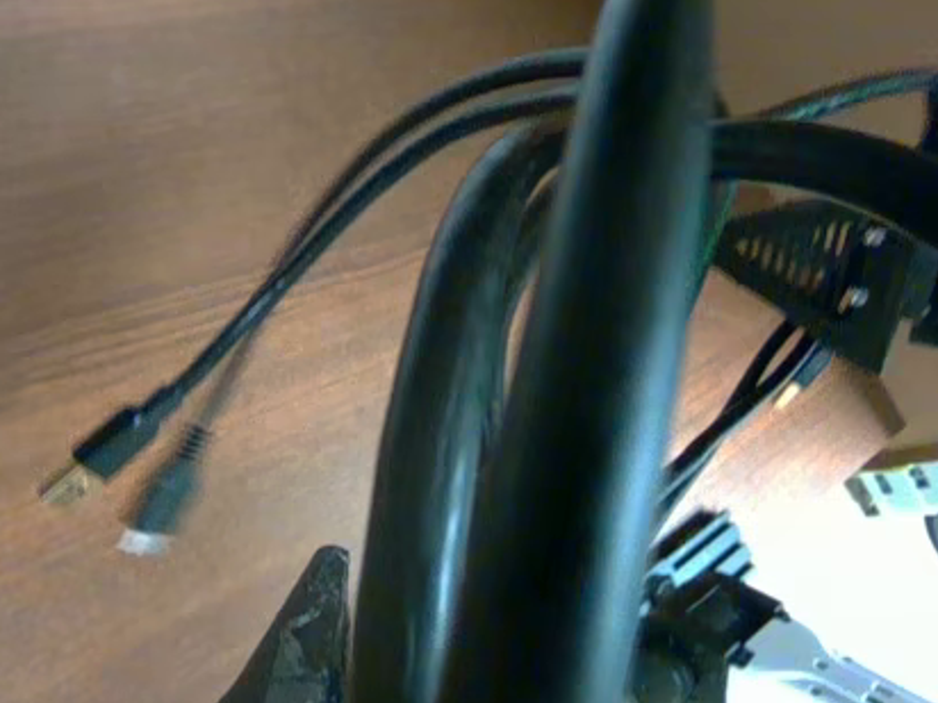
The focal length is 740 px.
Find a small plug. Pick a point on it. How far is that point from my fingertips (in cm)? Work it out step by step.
Where the fingertips would meet: pixel (387, 592), depth ~ 9.5 cm
Small plug: pixel (174, 488), depth ~ 49.9 cm
Forward = object depth - fingertip depth = 49.9 - 9.5 = 40.4 cm
Right of the fingertips ~ -14.8 cm
Down from the fingertips ~ 7.2 cm
Distance = sqrt(forward**2 + right**2 + down**2) = sqrt(40.4**2 + (-14.8)**2 + 7.2**2) = 43.6 cm
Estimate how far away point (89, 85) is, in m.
0.57
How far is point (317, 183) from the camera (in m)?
0.63
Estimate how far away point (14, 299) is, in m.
0.50
